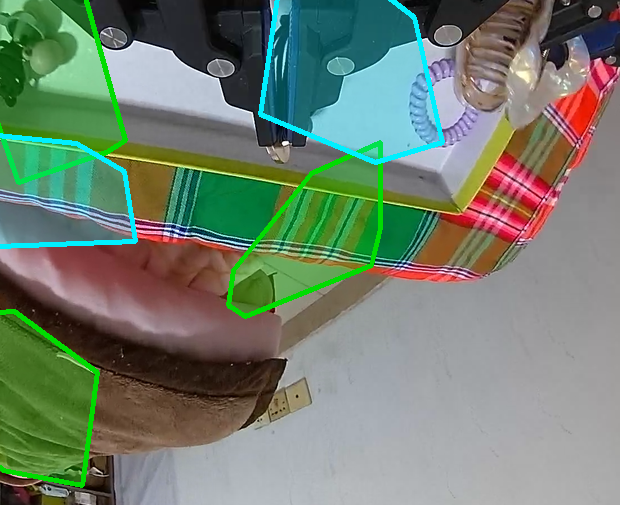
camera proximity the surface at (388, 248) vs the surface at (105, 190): the surface at (105, 190)
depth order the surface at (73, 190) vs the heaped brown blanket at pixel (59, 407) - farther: the heaped brown blanket at pixel (59, 407)
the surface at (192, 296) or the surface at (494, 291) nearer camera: the surface at (192, 296)
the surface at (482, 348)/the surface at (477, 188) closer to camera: the surface at (477, 188)
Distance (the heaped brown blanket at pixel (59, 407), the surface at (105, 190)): 0.269 meters
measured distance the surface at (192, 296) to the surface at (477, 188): 0.249 meters
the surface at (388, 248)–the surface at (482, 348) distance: 0.667 meters
